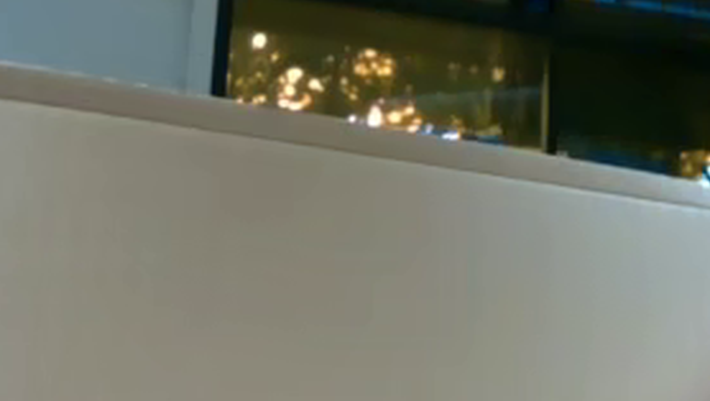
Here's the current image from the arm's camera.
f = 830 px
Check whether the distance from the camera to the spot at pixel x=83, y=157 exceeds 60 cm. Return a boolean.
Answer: True
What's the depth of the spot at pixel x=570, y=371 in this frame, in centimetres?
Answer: 92.7 cm or so.
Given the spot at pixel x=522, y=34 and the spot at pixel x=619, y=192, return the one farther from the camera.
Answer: It would be the spot at pixel x=522, y=34.
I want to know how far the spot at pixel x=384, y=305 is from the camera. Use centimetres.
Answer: Around 85.8 cm.
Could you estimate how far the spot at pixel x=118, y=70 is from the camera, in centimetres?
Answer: Approximately 254.2 cm.
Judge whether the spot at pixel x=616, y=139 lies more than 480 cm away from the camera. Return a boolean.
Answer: False
